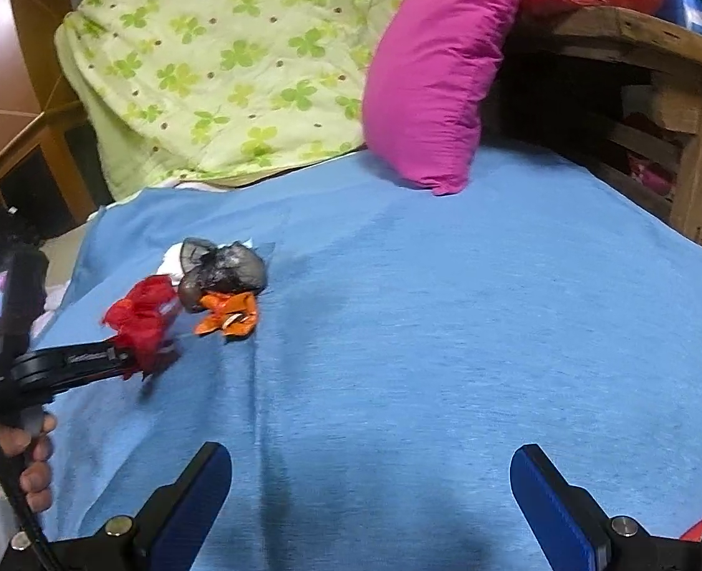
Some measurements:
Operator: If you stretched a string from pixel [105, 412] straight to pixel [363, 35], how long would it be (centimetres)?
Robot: 95.5 cm
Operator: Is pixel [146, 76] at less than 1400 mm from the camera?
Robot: Yes
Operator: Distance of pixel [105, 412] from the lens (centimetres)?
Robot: 31.8 cm
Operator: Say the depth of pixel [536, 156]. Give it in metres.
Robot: 0.566 m
